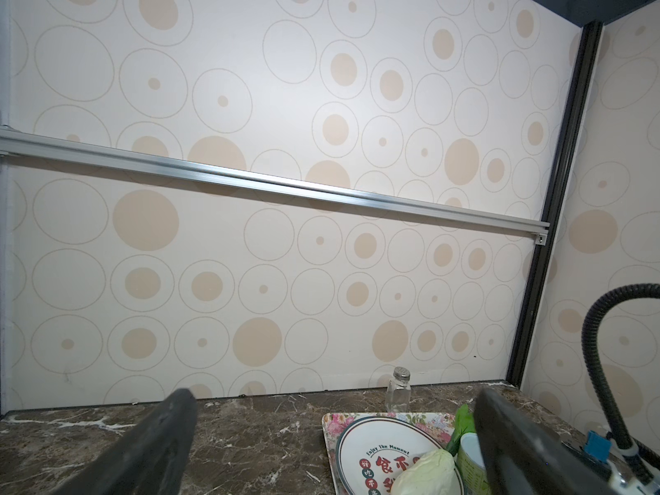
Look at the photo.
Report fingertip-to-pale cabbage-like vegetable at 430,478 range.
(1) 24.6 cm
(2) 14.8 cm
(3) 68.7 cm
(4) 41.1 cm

4

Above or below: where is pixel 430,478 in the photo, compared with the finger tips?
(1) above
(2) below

2

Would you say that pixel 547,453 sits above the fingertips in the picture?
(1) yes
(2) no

2

